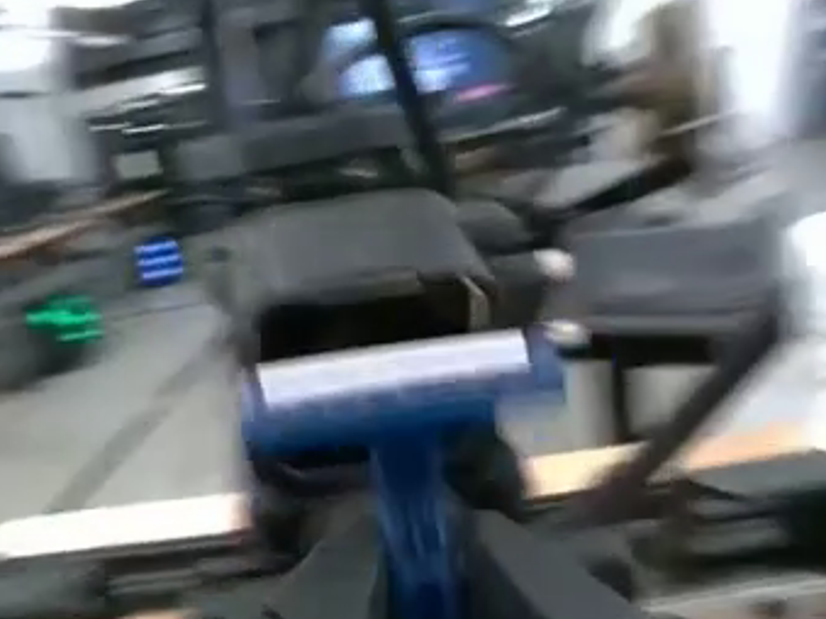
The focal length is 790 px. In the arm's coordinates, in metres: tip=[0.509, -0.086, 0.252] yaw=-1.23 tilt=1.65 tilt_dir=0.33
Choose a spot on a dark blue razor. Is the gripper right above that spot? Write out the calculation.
Dark blue razor: pixel (400, 393)
Where the gripper would land: (418, 537)
Offset right in the picture ≈ 0.001 m
Offset up in the picture ≈ -0.007 m (measured in the arm's xy plane; from this camera angle, the point appears above the landing spot)
Picture right, in the arm's axes = (cos(yaw), sin(yaw)) = (cos(-1.23), sin(-1.23)) = (0.334, -0.942)
Picture up, in the arm's axes = (-sin(yaw), cos(yaw)) = (0.942, 0.334)
Move = offset right × picture right + offset up × picture up = 0.001 × (0.334, -0.942) + (-0.007) × (0.942, 0.334) = (-0.006, -0.003) m
New position = tip + move = (0.509, -0.086) + (-0.006, -0.003) = (0.503, -0.089) m
Length of the move = √((-0.006)² + (-0.003)²) = 0.007 m
Lined up (within 0.02 m)? 0.007 < 0.02, so yes
